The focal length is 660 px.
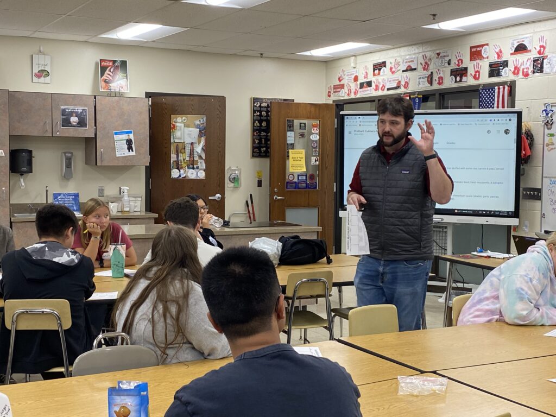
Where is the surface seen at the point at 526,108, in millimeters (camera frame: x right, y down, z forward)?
(2465, -994, 6578)

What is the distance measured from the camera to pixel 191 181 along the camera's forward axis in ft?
27.1

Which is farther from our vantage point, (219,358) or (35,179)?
(35,179)

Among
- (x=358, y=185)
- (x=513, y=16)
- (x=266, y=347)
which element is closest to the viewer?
(x=266, y=347)

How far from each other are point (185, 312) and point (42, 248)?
3.91ft

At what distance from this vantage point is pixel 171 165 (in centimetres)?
823

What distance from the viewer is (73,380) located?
2.37 metres

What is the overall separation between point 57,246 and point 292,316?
62.3 inches

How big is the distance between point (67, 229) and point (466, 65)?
514 centimetres

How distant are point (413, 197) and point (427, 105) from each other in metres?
4.71

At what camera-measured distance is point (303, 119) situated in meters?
8.76

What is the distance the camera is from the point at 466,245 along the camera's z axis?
24.8ft

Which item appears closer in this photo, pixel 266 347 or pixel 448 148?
pixel 266 347

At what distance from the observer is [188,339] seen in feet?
8.89

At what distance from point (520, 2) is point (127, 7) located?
3427 mm

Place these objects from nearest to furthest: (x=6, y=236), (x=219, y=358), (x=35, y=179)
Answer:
(x=219, y=358)
(x=6, y=236)
(x=35, y=179)

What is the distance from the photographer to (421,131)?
3.32 meters

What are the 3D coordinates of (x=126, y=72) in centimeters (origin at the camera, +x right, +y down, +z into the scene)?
(-188, -169, 823)

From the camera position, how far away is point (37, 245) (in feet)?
11.5

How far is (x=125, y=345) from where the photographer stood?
258 centimetres

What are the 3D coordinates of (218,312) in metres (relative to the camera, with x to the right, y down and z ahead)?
(-0.13, 0.22, 1.42)

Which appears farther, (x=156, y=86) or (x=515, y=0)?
(x=156, y=86)

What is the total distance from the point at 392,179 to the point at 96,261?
242 cm
